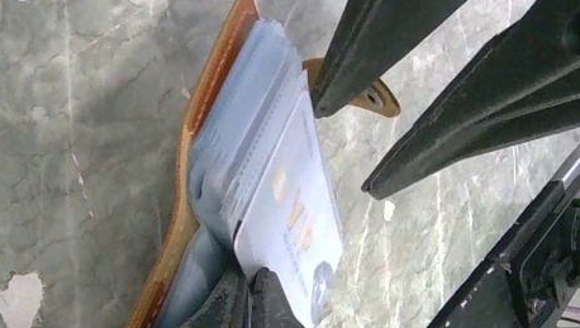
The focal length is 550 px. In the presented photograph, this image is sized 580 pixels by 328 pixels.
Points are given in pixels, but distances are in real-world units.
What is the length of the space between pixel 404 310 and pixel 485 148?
0.141 m

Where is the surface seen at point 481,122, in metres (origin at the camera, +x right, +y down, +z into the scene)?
(0.052, -0.011, 0.150)

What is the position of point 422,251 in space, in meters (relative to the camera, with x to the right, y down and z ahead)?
(0.071, 0.047, 0.293)

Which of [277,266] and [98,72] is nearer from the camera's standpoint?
[277,266]

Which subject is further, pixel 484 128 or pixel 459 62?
pixel 459 62

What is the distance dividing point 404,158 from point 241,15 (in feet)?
0.212

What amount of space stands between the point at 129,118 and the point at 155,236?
0.039m

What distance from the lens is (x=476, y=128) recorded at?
154 mm

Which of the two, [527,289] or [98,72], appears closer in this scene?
[98,72]

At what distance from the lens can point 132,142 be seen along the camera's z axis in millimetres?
177

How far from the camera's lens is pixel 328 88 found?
0.167 metres

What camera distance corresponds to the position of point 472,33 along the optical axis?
342 millimetres

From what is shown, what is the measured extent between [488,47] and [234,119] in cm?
6.3

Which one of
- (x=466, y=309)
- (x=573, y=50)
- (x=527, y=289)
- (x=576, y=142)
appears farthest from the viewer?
(x=576, y=142)

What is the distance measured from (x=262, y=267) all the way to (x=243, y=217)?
0.56 inches

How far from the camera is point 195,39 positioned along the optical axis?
198 mm

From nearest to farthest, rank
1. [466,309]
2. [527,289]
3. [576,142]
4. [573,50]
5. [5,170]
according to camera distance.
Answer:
1. [573,50]
2. [5,170]
3. [466,309]
4. [527,289]
5. [576,142]

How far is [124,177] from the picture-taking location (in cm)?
17.5

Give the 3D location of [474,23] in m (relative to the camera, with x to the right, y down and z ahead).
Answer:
(0.112, -0.085, 0.344)

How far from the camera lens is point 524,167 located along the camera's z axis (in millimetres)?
388

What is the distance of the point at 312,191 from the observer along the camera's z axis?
16.4cm

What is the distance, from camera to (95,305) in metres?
0.164

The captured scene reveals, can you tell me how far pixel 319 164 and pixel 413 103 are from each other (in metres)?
0.141
